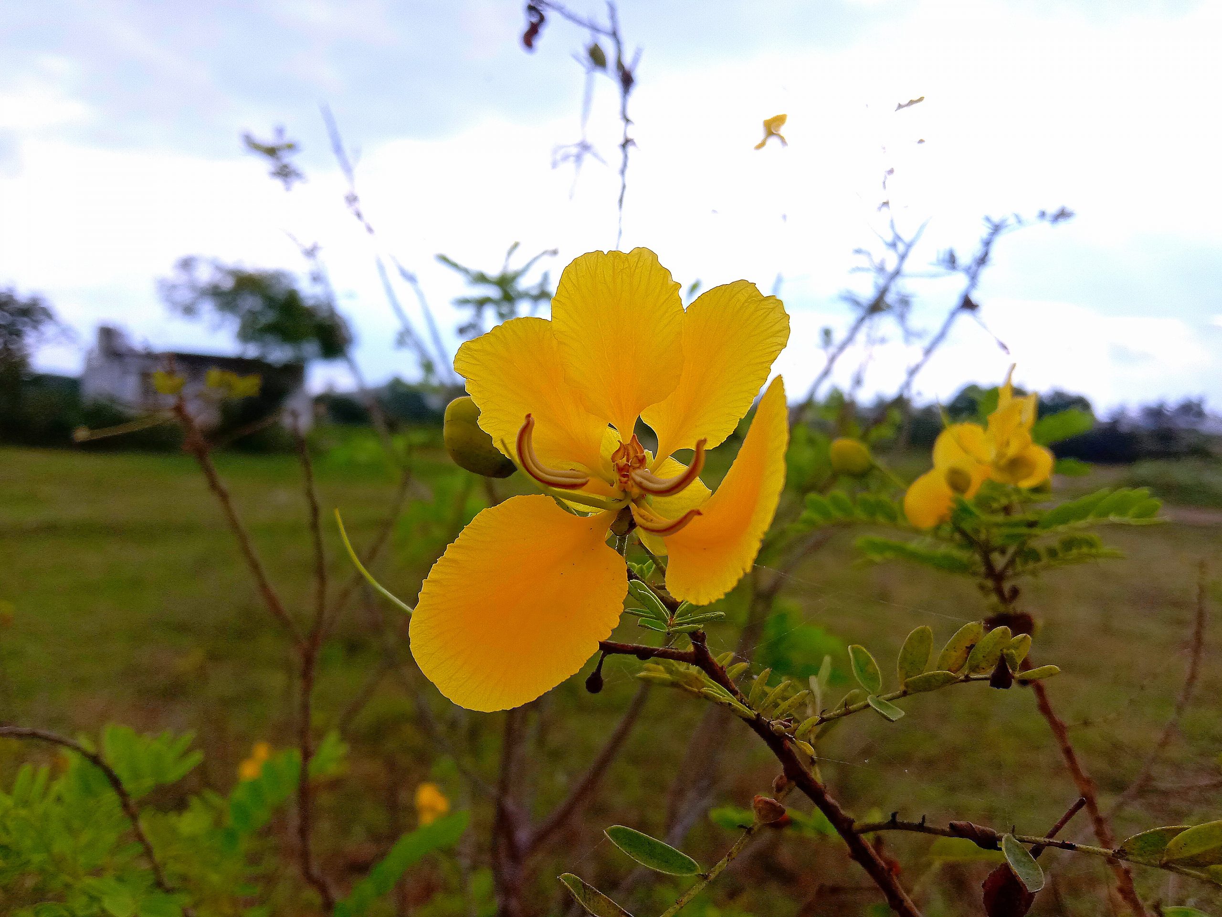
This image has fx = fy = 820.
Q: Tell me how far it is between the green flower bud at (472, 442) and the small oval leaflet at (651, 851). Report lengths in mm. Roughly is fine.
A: 55 millimeters
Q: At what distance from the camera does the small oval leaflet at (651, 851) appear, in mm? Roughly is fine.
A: 91 millimeters
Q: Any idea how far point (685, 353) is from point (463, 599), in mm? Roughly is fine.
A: 40 millimeters
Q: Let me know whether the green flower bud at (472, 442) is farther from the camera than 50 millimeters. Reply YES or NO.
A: YES
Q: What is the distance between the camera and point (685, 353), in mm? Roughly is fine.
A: 102 millimeters
